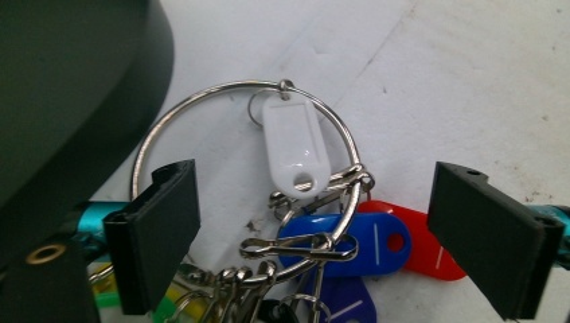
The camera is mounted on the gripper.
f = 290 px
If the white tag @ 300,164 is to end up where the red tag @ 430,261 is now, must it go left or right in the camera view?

right

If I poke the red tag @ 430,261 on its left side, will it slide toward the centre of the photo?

no

